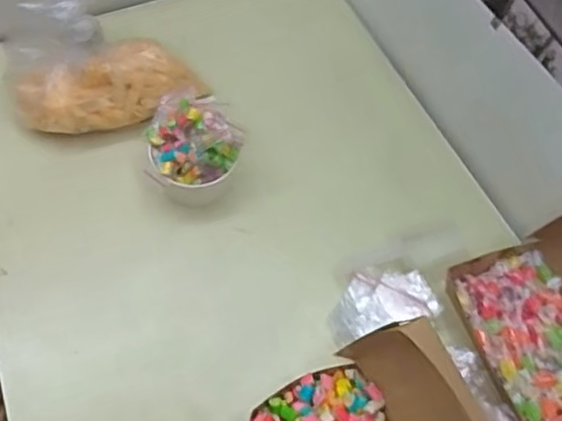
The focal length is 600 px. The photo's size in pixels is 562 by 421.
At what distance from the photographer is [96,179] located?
2.376 feet

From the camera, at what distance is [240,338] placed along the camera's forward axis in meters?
0.658

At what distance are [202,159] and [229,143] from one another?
3.6cm

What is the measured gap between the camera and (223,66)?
2.856 ft

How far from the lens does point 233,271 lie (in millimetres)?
696

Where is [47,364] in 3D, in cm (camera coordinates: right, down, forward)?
(-24.5, 16.0, 61.9)

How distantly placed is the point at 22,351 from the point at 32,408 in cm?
6.1

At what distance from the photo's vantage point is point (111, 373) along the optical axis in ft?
2.060

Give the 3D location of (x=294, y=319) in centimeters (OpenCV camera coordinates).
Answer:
(1.0, 11.4, 67.2)

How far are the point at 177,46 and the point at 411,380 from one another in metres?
0.539

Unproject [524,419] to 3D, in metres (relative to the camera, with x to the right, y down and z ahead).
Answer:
(0.223, 0.193, 0.634)

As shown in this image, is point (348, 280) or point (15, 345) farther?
point (348, 280)

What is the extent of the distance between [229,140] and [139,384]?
0.277 metres

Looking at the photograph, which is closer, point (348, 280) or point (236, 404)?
point (236, 404)

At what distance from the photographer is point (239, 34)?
2.851 ft

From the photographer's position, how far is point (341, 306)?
2.232 feet

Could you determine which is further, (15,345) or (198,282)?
(198,282)

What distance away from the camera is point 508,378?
0.644m

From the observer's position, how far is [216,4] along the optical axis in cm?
87.6

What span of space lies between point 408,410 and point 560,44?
0.371 meters

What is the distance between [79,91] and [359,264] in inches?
15.14
